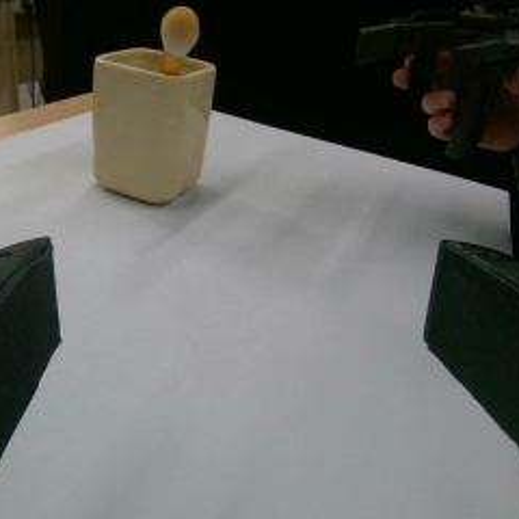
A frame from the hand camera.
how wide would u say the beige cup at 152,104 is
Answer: ~9.4 cm
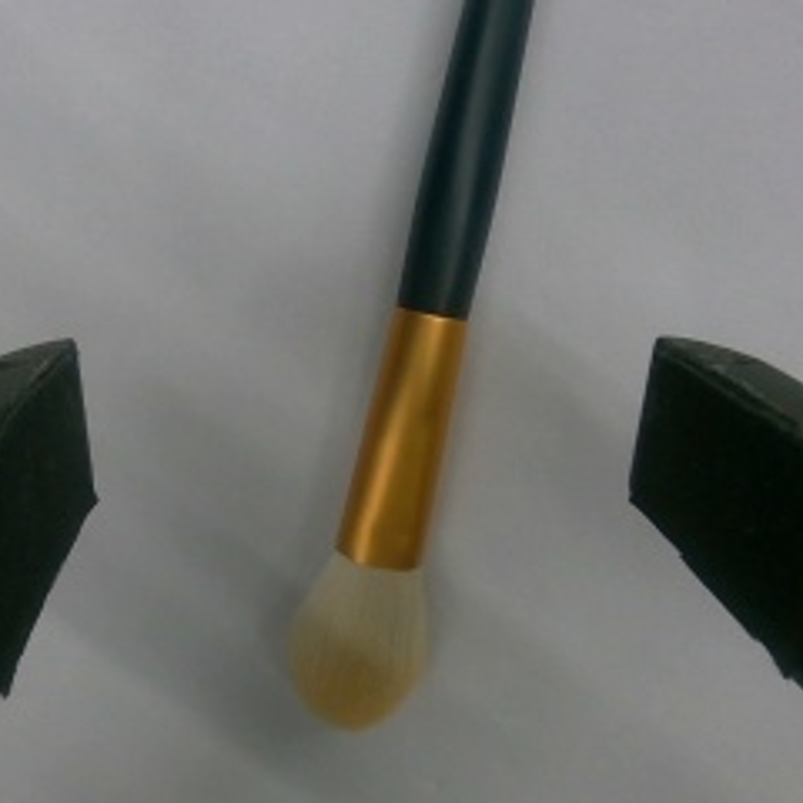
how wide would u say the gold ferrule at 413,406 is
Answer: ~1.4 cm
